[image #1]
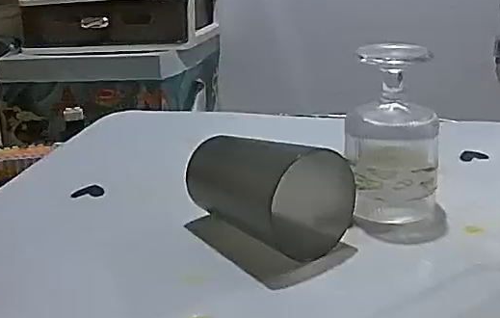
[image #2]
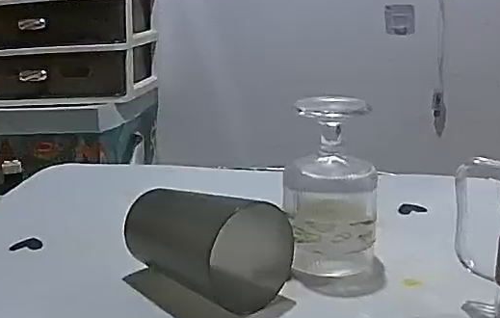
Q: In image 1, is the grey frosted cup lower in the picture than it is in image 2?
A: no
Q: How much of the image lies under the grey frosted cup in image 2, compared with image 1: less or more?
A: less
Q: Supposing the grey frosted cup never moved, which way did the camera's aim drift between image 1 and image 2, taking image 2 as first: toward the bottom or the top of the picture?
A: the bottom
